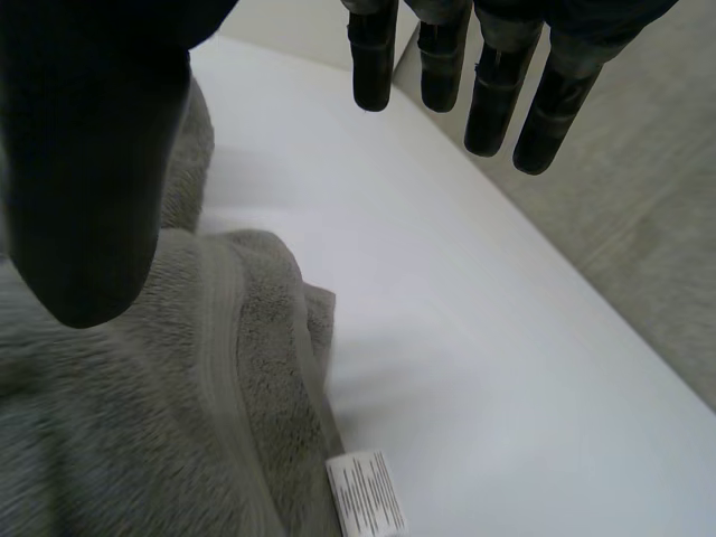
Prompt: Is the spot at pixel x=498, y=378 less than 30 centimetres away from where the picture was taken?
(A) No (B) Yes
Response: A

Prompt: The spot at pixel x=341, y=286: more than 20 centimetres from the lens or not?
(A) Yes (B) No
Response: A

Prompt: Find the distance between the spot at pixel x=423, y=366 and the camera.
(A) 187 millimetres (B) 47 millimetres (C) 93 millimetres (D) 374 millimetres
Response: D

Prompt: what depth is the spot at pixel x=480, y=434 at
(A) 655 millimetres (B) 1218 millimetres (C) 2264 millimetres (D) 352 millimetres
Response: D

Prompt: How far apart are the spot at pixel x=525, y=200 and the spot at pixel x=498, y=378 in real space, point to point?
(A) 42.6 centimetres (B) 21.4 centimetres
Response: A

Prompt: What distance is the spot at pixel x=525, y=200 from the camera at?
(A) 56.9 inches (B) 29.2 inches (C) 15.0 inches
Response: B

